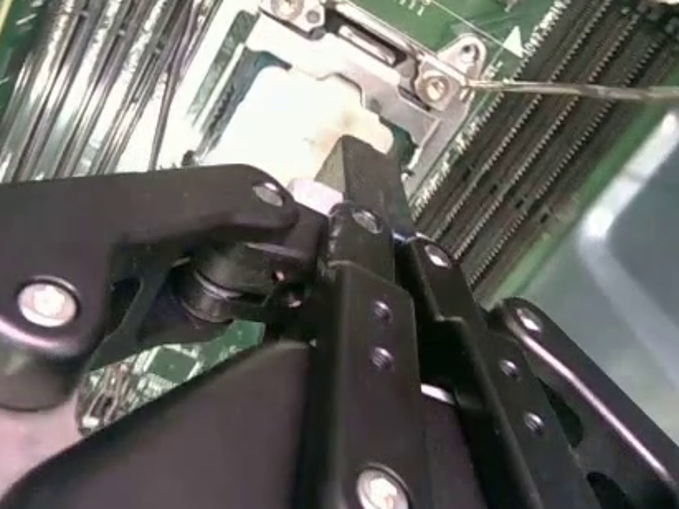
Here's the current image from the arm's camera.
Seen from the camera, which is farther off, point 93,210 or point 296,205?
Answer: Point 296,205.
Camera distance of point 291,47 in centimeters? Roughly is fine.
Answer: About 17 cm.
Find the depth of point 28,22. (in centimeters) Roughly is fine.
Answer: About 15 cm.
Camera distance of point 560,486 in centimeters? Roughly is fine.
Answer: About 8 cm.
